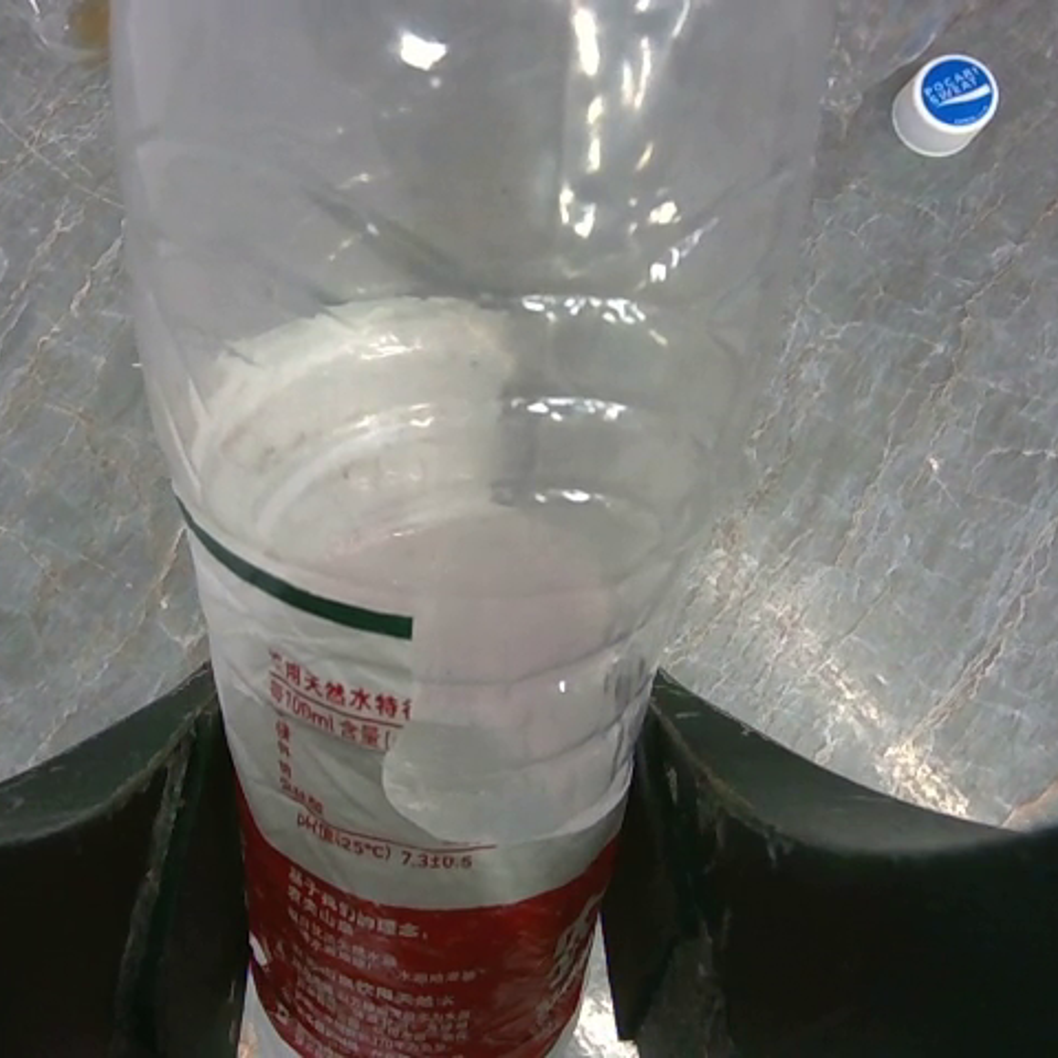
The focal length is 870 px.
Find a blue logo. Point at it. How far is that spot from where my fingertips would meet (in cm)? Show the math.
Where the fingertips would meet: at (431, 645), depth ≈ 14.9 cm
Blue logo: at (955, 89), depth ≈ 29.5 cm
Forward = object depth - fingertip depth = 29.5 - 14.9 = 14.6 cm
Right of the fingertips ≈ 17.9 cm
Down from the fingertips ≈ -17.3 cm
Distance = √(forward² + right² + down²) = √(14.6² + 17.9² + (-17.3)²) = 28.9 cm
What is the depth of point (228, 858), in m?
0.107
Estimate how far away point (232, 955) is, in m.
0.112
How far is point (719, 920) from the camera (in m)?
0.079
